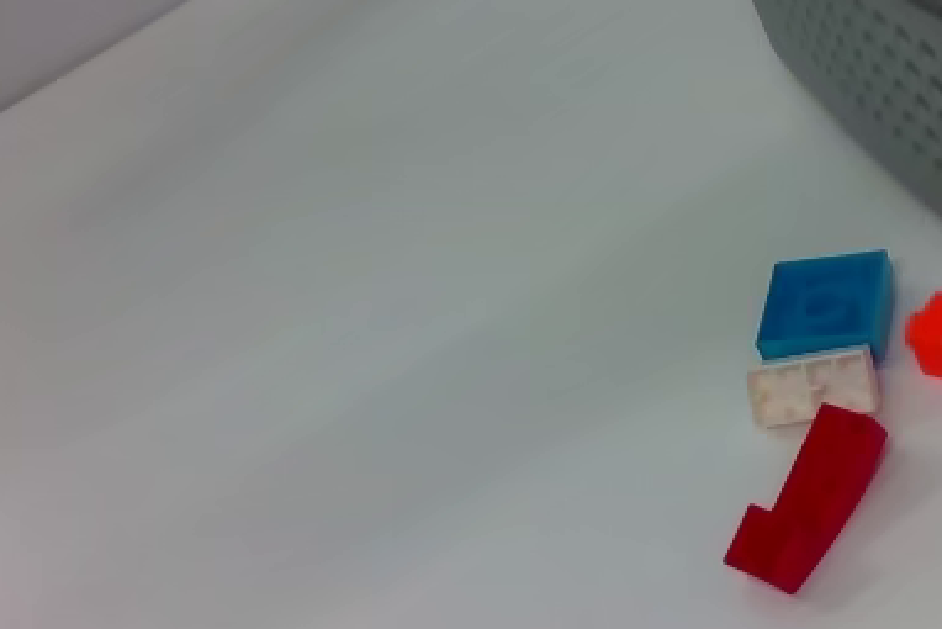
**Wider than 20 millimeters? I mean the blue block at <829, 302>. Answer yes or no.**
yes

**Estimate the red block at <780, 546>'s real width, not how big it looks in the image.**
The width across the red block at <780, 546> works out to 17 millimeters.

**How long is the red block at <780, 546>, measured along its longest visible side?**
The maximum extent of the red block at <780, 546> is roughly 48 millimeters.

